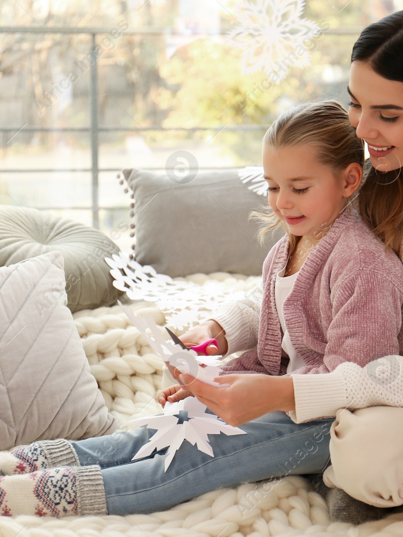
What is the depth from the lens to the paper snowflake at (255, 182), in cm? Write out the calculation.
Edges: (259, 166), (259, 195)
Real size across the line of sight ≈ 8.4 cm
Apparent size = 195 - 166 = 29 px
Focal length ≈ 640 px
Depth = focal length · real size / apparent size = 640 · 8.4 / 29 = 185.4 cm
